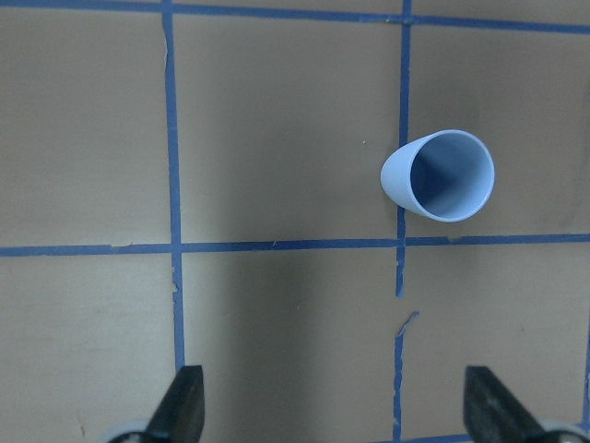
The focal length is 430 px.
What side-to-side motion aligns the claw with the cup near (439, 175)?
right: 13 centimetres
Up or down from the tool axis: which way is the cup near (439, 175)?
up
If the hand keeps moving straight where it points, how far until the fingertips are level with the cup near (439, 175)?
30 centimetres
